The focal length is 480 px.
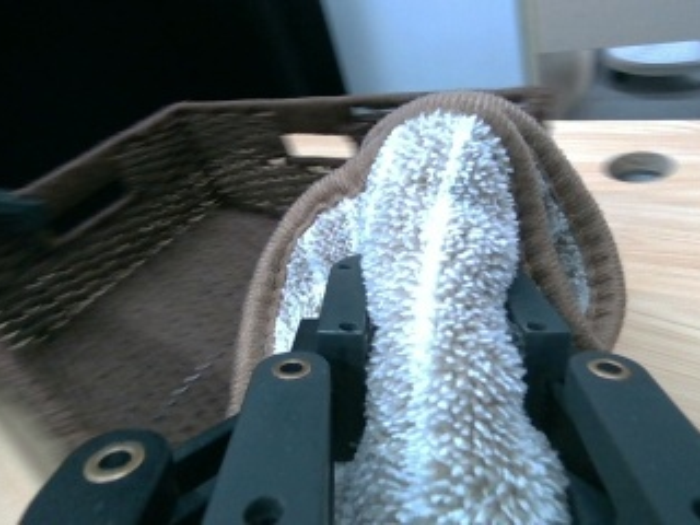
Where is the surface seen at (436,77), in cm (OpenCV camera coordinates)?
(30.9, -65.6, 166.8)

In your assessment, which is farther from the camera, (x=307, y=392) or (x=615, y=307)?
(x=615, y=307)

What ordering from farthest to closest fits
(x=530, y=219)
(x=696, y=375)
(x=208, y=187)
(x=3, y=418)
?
1. (x=208, y=187)
2. (x=3, y=418)
3. (x=696, y=375)
4. (x=530, y=219)

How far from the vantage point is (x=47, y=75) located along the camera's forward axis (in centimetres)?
109.8

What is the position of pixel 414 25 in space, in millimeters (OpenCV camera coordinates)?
(218, -797, 1578)

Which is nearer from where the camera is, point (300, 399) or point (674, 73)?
point (300, 399)

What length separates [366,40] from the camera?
171.4cm

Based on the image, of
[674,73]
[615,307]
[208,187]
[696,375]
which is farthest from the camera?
[674,73]

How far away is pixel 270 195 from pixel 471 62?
1332mm

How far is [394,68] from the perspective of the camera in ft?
5.687

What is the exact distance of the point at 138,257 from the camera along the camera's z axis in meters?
0.474

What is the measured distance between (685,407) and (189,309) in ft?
1.122

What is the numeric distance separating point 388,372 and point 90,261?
0.439 metres

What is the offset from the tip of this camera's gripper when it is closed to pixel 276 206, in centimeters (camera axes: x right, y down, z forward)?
(-8.7, -6.1, 36.3)

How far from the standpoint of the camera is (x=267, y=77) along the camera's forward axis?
159.0 cm

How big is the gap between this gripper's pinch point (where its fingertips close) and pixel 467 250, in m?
0.029

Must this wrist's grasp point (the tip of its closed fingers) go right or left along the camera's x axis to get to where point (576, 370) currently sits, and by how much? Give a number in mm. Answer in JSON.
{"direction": "right", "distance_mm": 18}

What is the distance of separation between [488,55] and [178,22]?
3.085ft

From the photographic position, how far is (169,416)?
1.014 feet

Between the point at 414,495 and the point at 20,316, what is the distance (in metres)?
0.444

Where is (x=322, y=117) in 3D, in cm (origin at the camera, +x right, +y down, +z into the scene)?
(-2.2, -12.1, 39.7)

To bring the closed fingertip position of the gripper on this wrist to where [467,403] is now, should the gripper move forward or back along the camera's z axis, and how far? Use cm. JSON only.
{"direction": "back", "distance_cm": 4.3}

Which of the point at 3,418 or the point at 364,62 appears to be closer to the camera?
the point at 3,418

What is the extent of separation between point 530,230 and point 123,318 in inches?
15.42

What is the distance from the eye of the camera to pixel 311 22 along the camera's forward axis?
1625 millimetres

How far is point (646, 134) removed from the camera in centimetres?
40.8

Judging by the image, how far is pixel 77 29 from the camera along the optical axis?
1.135 metres
